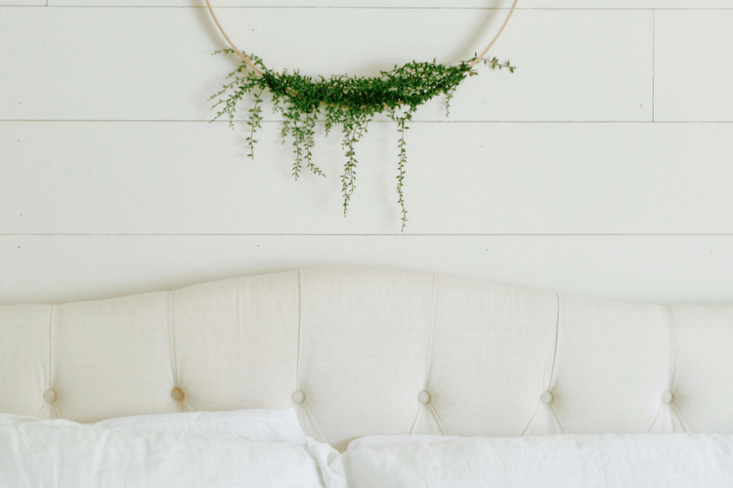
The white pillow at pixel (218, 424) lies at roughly 38.9 in from the camera.
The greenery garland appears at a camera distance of 42.7 in.
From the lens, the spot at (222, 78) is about 43.4 in away.
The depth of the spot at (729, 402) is 41.1 in.
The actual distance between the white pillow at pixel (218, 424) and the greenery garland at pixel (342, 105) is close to 21.7 in.
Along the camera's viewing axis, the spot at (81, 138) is 43.7 in out.
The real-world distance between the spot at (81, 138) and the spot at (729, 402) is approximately 46.1 in.
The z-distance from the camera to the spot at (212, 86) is 43.4 in.
